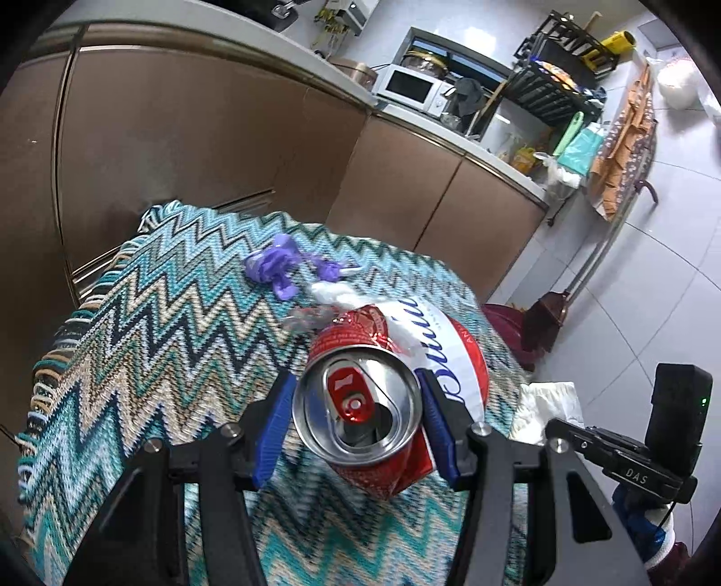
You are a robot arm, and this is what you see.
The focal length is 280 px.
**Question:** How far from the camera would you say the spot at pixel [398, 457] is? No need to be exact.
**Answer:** 10 cm

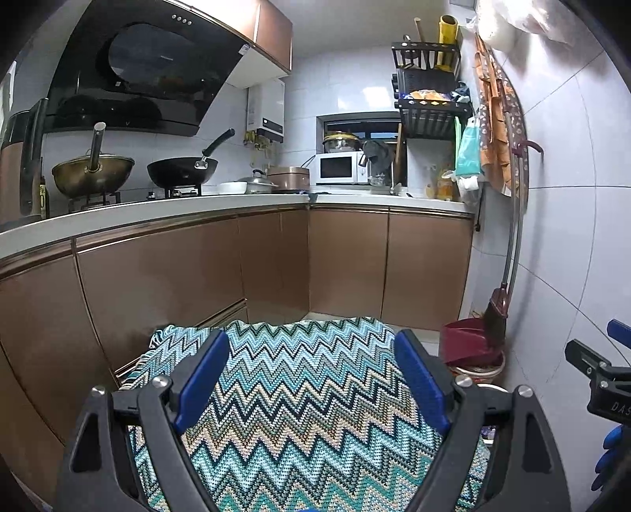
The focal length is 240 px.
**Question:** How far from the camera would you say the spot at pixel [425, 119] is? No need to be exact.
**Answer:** 109 cm

